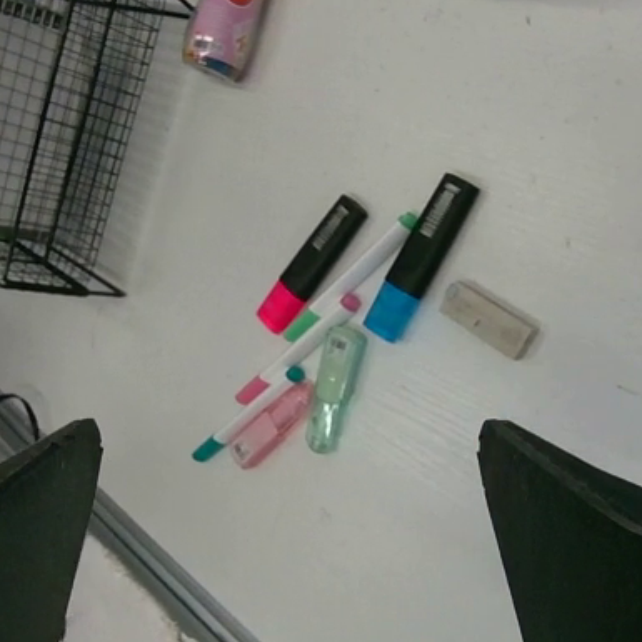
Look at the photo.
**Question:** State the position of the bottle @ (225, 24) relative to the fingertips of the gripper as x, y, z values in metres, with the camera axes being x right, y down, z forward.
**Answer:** (-0.047, -0.244, 0.316)

